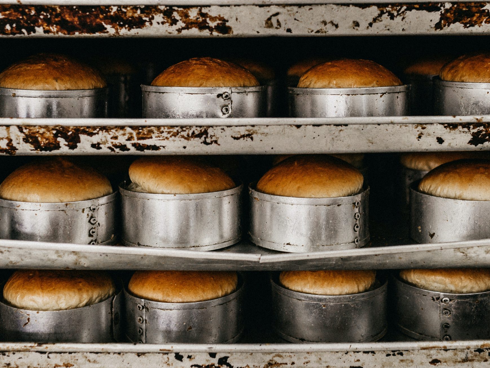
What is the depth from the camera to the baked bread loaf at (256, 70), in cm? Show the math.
Edges: (230, 59), (275, 78)
Real size across the line of sight ≈ 5.6 cm
Size in the image = √((275 - 230)² + (78 - 59)²) = 49 px
Focal length ≈ 620 px
Depth = focal length × real size / size in the image = 620 × 5.6 / 49 = 70.9 cm
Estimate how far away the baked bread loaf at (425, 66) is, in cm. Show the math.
Edges: (403, 72), (452, 57)
Real size across the line of sight ≈ 5.8 cm
Size in the image = √((452 - 403)² + (72 - 57)²) = 51 px
Depth = focal length × real size / size in the image = 620 × 5.8 / 51 = 70.5 cm
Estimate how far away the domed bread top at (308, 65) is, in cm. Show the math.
Edges: (286, 74), (331, 59)
Real size across the line of sight ≈ 5.5 cm
Size in the image = √((331 - 286)² + (74 - 59)²) = 47 px
Depth = focal length × real size / size in the image = 620 × 5.5 / 47 = 72.6 cm
